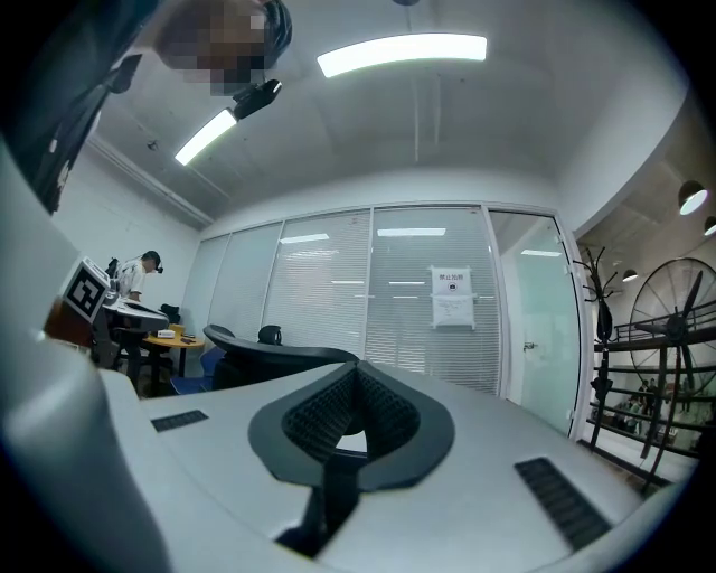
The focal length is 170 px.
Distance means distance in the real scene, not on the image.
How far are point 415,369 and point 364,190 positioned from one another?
68.37 inches

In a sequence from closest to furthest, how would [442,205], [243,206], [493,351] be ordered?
[493,351], [442,205], [243,206]

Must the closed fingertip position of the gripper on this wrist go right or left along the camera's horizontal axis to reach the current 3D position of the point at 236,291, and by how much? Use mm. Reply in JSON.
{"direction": "left", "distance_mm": 1426}

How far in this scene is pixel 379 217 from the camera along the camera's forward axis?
1.530 meters

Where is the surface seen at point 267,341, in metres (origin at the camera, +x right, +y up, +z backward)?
(-0.727, -0.464, -1.200)

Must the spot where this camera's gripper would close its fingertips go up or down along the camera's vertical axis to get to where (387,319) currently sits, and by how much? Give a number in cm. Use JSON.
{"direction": "down", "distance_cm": 22.4}

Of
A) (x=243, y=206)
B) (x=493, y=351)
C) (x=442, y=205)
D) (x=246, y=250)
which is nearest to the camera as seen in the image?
(x=493, y=351)

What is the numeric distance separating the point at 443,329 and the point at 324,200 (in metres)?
1.725

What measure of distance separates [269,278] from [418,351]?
1.562 meters

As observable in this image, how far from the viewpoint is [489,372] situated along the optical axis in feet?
3.218

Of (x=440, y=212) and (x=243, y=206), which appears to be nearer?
(x=440, y=212)

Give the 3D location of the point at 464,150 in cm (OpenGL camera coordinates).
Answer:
(122.1, 154.7, -147.1)

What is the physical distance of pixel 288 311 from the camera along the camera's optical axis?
147.5 cm

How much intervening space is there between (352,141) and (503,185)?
1875 millimetres

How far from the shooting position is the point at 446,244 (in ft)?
4.305

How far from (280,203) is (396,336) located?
207.9 cm

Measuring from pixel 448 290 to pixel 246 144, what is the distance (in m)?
3.246

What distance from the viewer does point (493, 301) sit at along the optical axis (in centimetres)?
111.0

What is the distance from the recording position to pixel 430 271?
1.290 m

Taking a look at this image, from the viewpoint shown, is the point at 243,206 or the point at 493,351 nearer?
the point at 493,351

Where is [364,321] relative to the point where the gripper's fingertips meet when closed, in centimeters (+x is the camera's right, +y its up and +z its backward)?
(4.0, -24.7, -118.9)

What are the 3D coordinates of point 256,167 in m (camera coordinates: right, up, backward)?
(-1.680, 1.892, -2.177)

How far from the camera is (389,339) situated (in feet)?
4.001

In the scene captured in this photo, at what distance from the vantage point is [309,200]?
1816 mm

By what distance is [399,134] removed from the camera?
166.1 centimetres

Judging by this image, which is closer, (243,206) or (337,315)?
(337,315)

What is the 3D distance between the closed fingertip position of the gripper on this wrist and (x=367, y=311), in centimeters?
122.4
